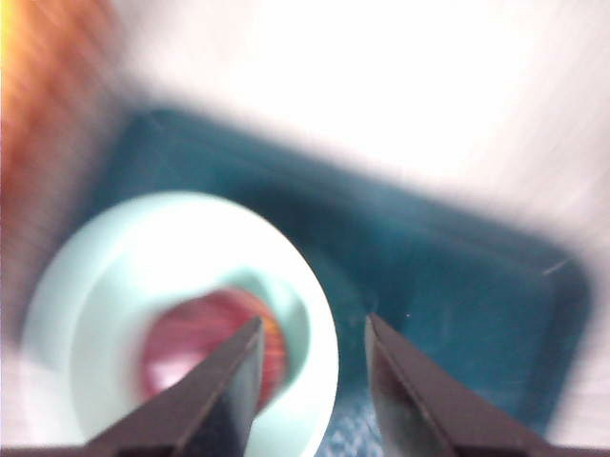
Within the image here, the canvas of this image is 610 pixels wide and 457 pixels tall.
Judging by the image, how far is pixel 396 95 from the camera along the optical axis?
0.219 meters

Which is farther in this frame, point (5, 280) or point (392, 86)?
point (5, 280)

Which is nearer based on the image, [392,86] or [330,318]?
[330,318]

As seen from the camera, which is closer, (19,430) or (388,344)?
(388,344)

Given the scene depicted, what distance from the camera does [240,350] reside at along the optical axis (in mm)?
99

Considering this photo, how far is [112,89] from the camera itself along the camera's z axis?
252 mm

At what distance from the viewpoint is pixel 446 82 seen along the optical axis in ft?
0.703

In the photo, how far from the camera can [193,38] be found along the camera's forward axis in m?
0.247

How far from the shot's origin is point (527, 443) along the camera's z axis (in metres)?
0.066

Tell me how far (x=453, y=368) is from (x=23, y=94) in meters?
0.257

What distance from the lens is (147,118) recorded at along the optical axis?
0.800 feet

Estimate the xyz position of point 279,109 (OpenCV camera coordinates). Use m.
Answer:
(-0.018, -0.063, 0.230)

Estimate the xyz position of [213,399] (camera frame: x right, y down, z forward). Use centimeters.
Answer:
(-1.8, 3.2, 8.0)

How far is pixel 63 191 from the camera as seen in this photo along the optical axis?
9.83 inches

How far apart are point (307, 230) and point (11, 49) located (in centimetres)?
16.5

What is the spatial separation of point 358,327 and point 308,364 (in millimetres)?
31

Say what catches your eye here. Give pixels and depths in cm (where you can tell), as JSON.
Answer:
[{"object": "plum", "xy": [206, 353]}, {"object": "bowl", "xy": [105, 287], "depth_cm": 19.6}]

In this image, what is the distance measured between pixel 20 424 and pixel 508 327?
0.260m
